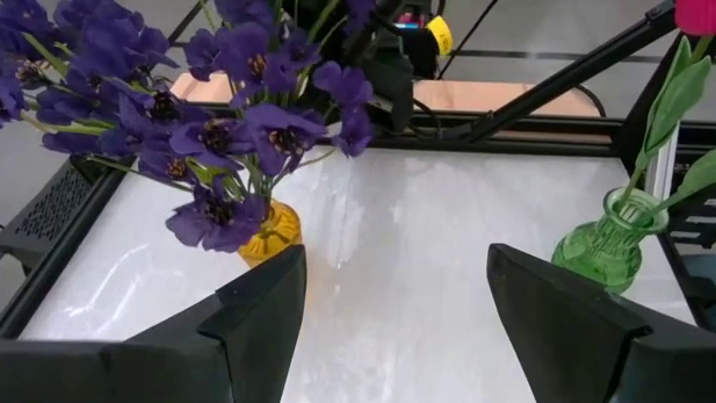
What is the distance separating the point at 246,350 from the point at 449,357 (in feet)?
1.165

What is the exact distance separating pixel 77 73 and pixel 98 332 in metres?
0.340

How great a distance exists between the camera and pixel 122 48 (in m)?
0.174

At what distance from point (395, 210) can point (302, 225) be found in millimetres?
122

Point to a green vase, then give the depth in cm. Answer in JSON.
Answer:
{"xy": [609, 240], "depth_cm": 33.8}

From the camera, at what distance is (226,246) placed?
21.7cm

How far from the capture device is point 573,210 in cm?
47.9

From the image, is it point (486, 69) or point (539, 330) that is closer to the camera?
point (539, 330)

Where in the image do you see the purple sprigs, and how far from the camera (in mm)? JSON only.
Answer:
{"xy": [194, 138], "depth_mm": 156}

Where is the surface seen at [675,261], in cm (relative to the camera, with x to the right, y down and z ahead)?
(36.4, 6.9, 42.1)

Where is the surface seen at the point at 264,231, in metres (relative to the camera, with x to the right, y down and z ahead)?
(-0.092, 0.030, 0.369)

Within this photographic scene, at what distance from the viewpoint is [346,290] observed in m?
0.427

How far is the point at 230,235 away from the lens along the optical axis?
0.701ft

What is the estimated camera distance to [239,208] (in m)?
0.214

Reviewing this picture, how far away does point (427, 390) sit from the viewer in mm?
359

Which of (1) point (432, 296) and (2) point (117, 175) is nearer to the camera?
(1) point (432, 296)

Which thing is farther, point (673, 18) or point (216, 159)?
point (673, 18)

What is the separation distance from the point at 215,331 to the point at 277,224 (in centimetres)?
32.7

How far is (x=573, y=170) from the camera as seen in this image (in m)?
0.522
